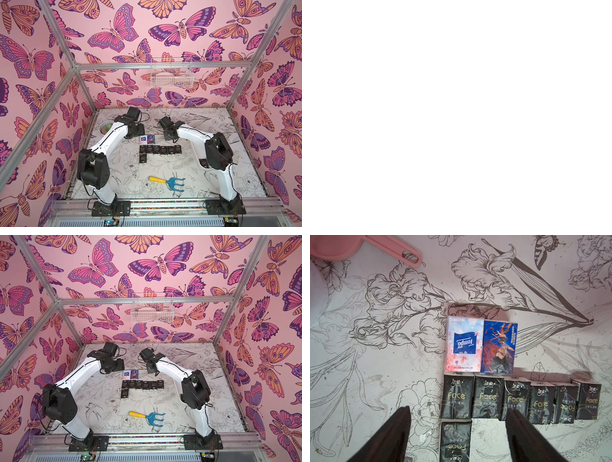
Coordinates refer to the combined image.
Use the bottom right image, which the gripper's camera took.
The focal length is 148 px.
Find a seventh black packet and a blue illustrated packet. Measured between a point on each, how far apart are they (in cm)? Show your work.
Seventh black packet: pixel (454, 441), depth ≈ 22.5 cm
Blue illustrated packet: pixel (499, 347), depth ≈ 21.9 cm
Offset across the image ≈ 14.9 cm
Depth offset = 22.5 - 21.9 = 0.6 cm
Distance = √(offset across the image² + depth offset²) = √(14.9² + 0.6²) = 14.9 cm
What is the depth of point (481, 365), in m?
0.217
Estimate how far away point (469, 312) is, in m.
0.237
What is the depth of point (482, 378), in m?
0.222
